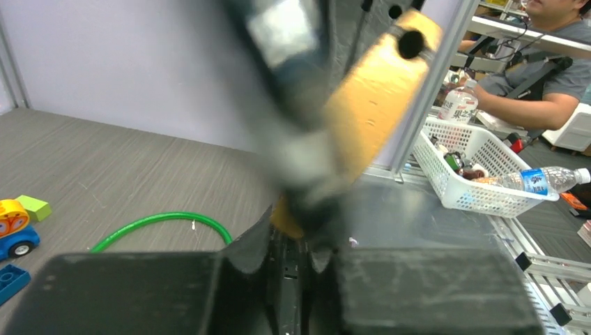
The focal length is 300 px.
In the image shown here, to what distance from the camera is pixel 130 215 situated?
54.2 cm

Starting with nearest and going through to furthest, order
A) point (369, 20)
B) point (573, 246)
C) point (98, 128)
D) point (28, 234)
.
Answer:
point (369, 20), point (28, 234), point (98, 128), point (573, 246)

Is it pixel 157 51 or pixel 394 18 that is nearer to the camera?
pixel 394 18

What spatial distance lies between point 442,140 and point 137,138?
2.905 feet

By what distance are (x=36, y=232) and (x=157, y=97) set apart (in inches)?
15.79

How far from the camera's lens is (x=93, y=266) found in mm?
33

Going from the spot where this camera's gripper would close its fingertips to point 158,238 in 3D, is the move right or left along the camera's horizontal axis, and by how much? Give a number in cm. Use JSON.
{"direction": "left", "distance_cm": 23.1}

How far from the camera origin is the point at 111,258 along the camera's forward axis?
0.112 ft

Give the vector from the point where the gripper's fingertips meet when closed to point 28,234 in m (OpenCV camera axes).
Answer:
(-0.394, 0.080, 0.294)

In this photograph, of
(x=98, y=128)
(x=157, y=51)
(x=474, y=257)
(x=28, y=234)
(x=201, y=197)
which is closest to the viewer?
(x=474, y=257)

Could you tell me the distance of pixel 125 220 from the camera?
20.85 inches

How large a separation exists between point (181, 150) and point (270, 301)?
697 mm

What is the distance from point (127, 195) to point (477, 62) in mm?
888

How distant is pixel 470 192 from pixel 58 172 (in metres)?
0.874

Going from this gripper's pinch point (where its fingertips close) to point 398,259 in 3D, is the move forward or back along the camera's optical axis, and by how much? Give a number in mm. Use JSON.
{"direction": "back", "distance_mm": 115}

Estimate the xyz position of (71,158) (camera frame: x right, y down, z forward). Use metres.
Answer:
(-0.480, -0.021, 0.639)

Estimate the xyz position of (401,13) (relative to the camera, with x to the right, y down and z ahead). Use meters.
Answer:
(0.055, -0.081, 0.157)

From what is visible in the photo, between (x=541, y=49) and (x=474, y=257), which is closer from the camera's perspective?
(x=474, y=257)

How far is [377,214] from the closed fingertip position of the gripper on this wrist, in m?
0.557

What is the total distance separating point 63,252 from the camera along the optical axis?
1.505 ft

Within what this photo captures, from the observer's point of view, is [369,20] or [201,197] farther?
[201,197]

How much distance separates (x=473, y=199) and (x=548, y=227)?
217.0 cm

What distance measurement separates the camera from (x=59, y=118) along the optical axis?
75.0 centimetres

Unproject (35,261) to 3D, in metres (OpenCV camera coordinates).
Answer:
(-0.382, 0.137, 0.438)

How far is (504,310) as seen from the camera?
31 millimetres

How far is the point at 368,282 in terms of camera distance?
0.116ft

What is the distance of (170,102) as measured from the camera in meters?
0.762
